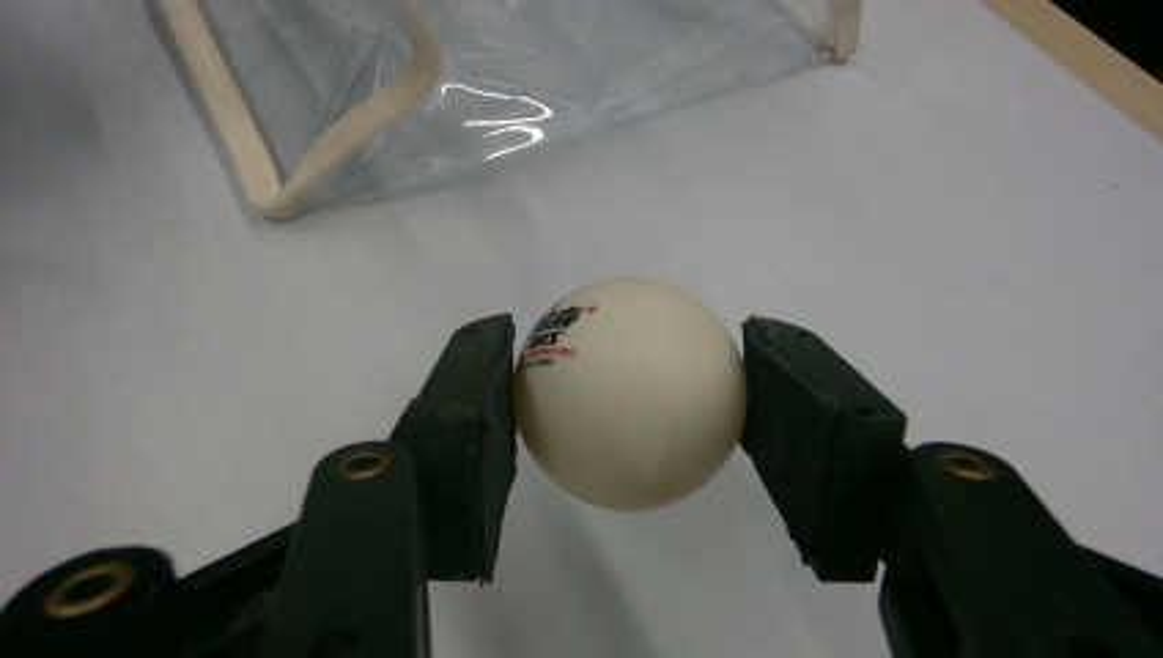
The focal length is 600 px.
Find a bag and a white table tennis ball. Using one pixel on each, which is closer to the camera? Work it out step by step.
Bag: at (544, 75), depth ≈ 23.1 cm
White table tennis ball: at (632, 382), depth ≈ 8.0 cm
Comparison: 8.0 < 23.1
Closer to the camera: white table tennis ball
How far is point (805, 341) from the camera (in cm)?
8.9
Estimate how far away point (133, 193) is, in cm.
17.8
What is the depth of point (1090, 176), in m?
0.248
